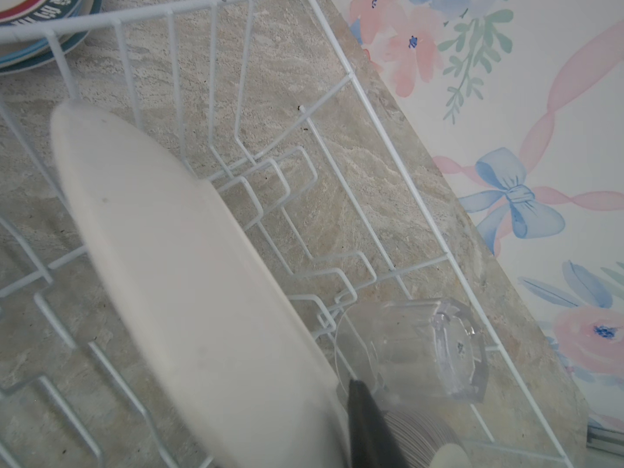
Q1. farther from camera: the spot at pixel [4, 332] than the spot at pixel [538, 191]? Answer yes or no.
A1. No

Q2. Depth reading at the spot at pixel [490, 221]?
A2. 45.3 cm

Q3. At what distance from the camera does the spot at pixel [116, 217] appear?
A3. 6.1 cm

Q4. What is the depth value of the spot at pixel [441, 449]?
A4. 23.7 cm

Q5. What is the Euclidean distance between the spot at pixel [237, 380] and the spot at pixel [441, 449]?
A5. 25.0 cm

